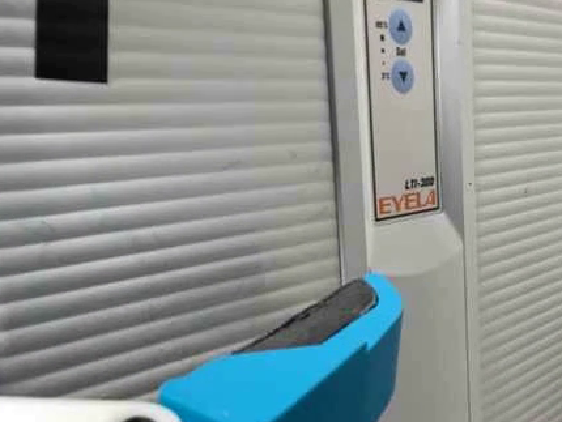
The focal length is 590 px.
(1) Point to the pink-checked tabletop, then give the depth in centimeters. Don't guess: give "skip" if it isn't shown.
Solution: skip
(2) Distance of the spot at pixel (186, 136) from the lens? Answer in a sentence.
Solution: The estimated depth of the spot at pixel (186, 136) from the camera is 17.3 cm.
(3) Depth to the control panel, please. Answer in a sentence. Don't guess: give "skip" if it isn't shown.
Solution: Relative to the camera, the control panel sits at a depth of 21.4 cm.
